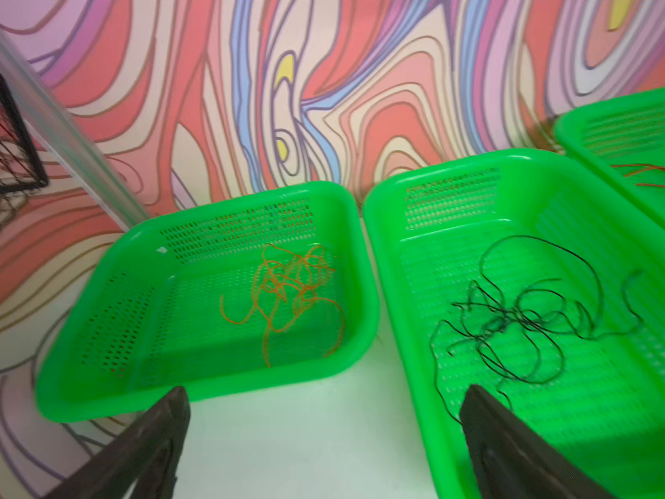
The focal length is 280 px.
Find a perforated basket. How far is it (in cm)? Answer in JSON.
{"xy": [146, 337], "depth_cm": 41.0}
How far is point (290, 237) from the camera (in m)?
0.46
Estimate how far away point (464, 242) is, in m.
0.41
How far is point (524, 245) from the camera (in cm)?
38.6
